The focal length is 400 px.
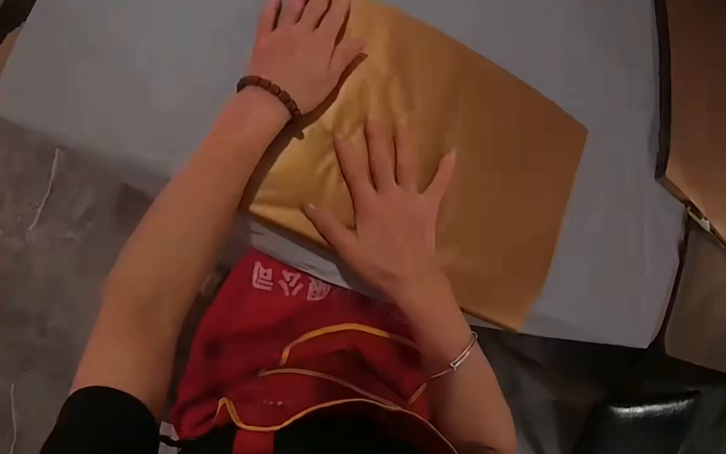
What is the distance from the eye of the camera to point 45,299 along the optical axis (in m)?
0.743

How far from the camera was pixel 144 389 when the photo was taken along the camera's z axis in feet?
0.680

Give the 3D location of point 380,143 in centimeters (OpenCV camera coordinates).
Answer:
(1.7, -7.6, 35.6)

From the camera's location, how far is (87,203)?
752 mm

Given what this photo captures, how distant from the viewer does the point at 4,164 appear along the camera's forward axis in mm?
706

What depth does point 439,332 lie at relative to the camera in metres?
0.319

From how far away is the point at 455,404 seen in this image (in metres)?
0.308

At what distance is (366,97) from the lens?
35.7 centimetres

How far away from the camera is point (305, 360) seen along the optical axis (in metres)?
0.435

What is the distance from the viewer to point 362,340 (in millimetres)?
459

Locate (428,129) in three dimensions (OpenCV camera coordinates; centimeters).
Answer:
(6.5, -9.1, 36.6)

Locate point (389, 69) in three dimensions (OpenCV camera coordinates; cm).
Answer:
(3.0, -14.9, 36.1)
